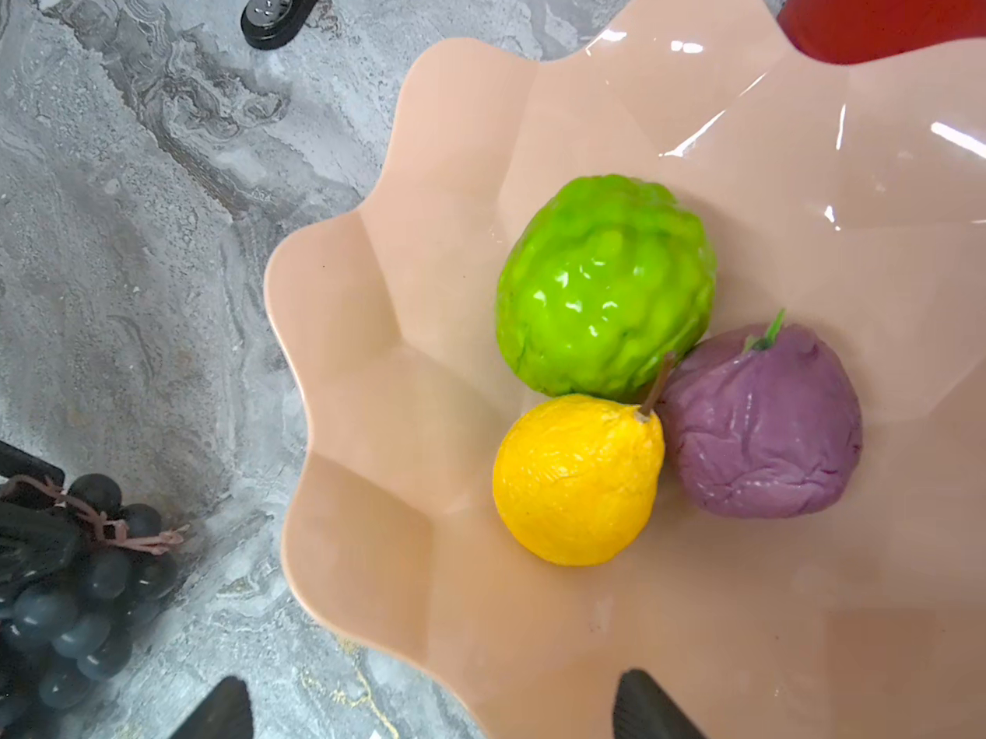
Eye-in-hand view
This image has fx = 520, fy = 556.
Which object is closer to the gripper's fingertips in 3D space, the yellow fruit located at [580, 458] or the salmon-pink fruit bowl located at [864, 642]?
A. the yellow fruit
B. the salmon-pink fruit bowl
A

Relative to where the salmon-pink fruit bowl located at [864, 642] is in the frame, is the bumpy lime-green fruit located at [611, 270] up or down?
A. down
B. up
B

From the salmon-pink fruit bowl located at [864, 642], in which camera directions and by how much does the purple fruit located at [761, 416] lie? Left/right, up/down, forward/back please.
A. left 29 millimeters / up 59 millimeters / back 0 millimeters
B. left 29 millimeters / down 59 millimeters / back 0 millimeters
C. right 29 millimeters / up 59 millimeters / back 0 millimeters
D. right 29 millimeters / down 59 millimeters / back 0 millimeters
A

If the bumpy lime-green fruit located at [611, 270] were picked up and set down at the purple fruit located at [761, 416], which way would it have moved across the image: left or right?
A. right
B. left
A

